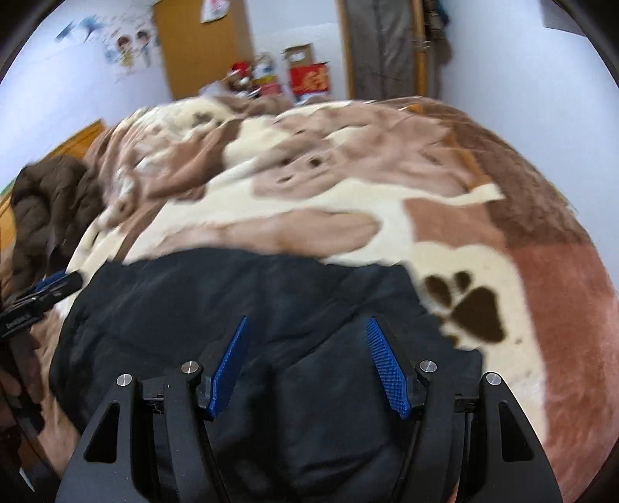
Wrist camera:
Query: Which is the more distant of the spot at pixel (468, 131) and the spot at pixel (412, 366)?
(A) the spot at pixel (468, 131)
(B) the spot at pixel (412, 366)
Result: (A)
Query: In terms of distance to the camera, which is greater: the spot at pixel (442, 155) or the spot at pixel (176, 181)?
(A) the spot at pixel (442, 155)
(B) the spot at pixel (176, 181)
Result: (B)
Query: Which of the spot at pixel (244, 114) or the spot at pixel (396, 251) is the shorter distance from the camera?
(A) the spot at pixel (244, 114)
(B) the spot at pixel (396, 251)
Result: (B)
Query: Can you tell how far the spot at pixel (494, 154) is from the camera?
(A) 0.381 meters
(B) 0.265 meters
(C) 0.547 meters
(D) 0.786 meters
Result: (A)
Query: Distance, the spot at pixel (244, 114) to the spot at pixel (412, 366)?
(A) 0.241 meters
(B) 0.474 meters
(C) 0.931 meters
Result: (C)
